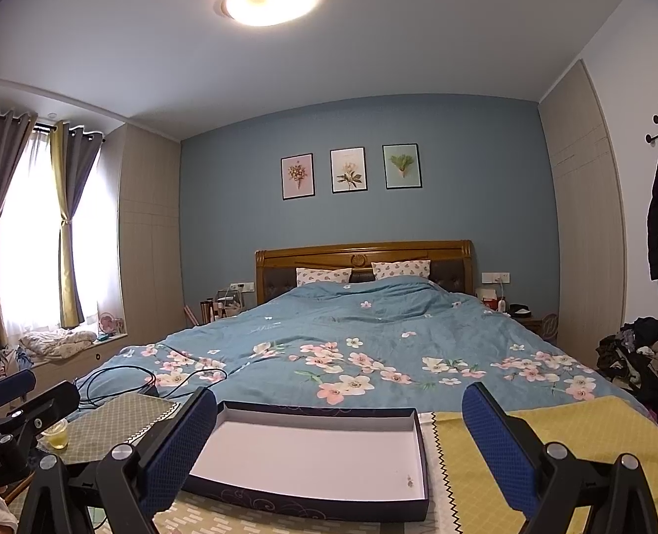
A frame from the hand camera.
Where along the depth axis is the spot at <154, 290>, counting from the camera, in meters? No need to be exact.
2.5 metres
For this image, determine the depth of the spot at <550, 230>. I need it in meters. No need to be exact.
2.1 metres
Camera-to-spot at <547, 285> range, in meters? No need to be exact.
2.1 metres
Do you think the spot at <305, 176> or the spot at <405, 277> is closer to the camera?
the spot at <405, 277>
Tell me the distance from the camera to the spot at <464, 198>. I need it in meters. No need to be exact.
2.3 metres
